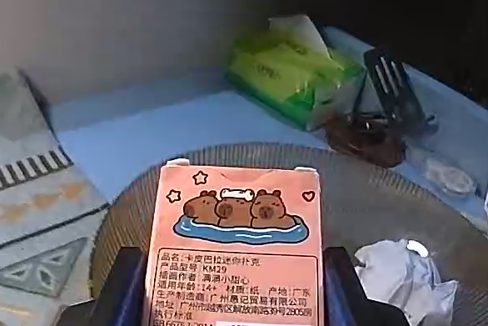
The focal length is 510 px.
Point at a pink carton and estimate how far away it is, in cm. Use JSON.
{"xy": [231, 319], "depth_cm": 10.3}
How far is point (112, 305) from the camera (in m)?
0.092
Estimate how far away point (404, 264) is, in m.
0.317
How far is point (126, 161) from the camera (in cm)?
45.4
